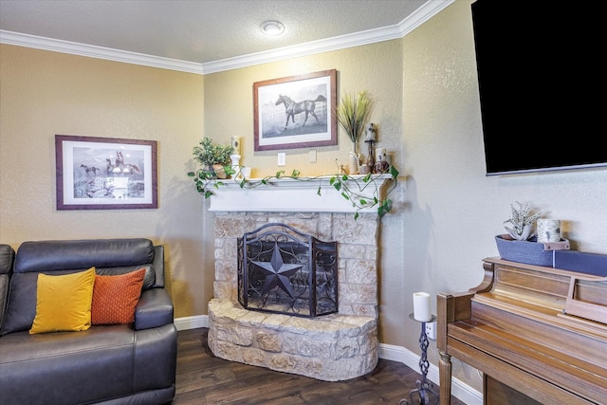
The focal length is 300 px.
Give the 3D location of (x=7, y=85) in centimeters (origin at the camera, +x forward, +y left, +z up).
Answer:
(254, 249, 98)

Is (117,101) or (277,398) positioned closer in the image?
(277,398)

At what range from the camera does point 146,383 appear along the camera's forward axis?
184cm

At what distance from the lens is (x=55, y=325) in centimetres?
195

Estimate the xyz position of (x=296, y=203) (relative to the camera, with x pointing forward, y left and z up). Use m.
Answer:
(2.58, 0.06, -0.01)

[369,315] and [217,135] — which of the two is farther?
[217,135]

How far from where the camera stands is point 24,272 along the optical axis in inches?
88.1

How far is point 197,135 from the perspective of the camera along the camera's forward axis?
3.14m

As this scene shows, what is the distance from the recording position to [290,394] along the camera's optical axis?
204 cm

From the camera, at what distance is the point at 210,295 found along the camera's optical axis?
10.3 feet

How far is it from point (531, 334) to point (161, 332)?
1.99m

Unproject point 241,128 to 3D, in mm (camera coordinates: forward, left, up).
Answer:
(3000, 614, 732)

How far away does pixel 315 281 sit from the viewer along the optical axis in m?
2.46

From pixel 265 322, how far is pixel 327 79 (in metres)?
2.10

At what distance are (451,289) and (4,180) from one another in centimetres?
362

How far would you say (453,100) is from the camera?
201 cm

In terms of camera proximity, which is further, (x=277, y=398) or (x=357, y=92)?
(x=357, y=92)

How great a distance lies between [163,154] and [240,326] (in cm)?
182

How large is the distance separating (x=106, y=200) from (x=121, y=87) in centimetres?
108

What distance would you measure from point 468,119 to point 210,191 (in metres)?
2.19

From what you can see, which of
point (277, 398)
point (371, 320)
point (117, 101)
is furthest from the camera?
point (117, 101)

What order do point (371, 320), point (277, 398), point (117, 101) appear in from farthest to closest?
point (117, 101) → point (371, 320) → point (277, 398)

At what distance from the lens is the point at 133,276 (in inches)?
88.0
